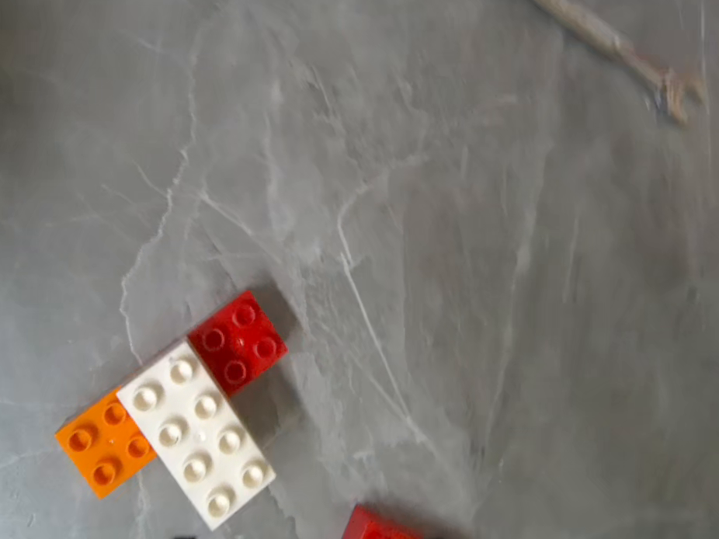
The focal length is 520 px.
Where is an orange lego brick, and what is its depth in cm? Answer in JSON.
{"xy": [102, 441], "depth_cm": 21.5}
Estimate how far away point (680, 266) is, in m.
0.306
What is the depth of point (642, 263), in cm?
30.0
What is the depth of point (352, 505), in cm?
25.9
